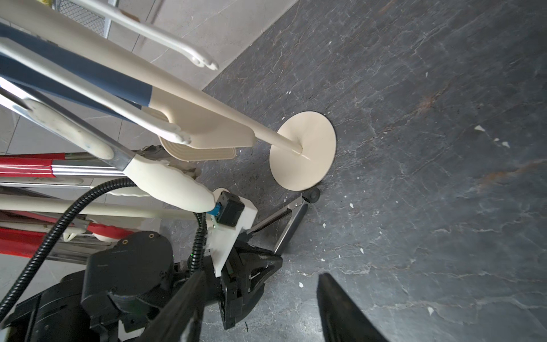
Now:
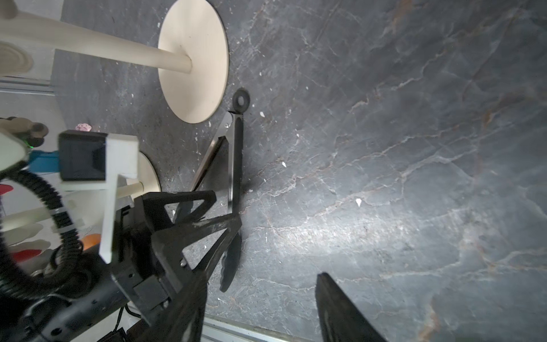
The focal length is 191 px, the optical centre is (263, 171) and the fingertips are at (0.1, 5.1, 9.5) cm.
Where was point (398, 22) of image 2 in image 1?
[482, 188]
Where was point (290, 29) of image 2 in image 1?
[390, 159]
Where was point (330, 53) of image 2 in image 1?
[421, 186]
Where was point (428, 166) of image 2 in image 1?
[504, 305]
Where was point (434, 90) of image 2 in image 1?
[511, 244]
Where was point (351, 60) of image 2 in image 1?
[439, 197]
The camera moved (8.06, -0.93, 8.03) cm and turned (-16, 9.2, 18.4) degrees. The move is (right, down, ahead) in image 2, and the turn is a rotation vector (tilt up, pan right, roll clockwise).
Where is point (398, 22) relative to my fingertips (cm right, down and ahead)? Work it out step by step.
Same point in image 1: (482, 188)
Lens distortion: small, but non-square pixels can throw off triangulation
Estimated depth: about 13.7 cm
Right of the camera: about 9.7 cm
Down from the camera: about -9.9 cm
From the fingertips = (right, down, depth) - fingertips = (9.7, -9.9, 13.7) - (0.1, 5.1, 9.5) = (9.6, -15.0, 4.2) cm
Between the fingers? no
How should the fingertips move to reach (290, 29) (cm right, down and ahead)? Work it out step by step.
Same point in image 1: (390, 159)
Lens distortion: small
Corrected for the turn = (390, 159) rotated by (16, -9.2, -18.4) degrees = (340, 72)
Parallax in x = 340 - 290 = 50 px
Pixels from centre = 340 - 263 = 77 px
Depth = (focal length * move right - pixels from centre * move ahead) / parallax = (191 * 8.06 - 77 * 8.03) / 50 = (1539.46 - 618.31) / 50 = 921.15 / 50 = 18.4 cm
Right of the camera: about 2.6 cm
Down from the camera: about -12.7 cm
From the fingertips = (right, down, depth) - fingertips = (2.6, -12.7, 18.4) - (0.1, 5.1, 9.5) = (2.5, -17.8, 8.9) cm
Between the fingers? no
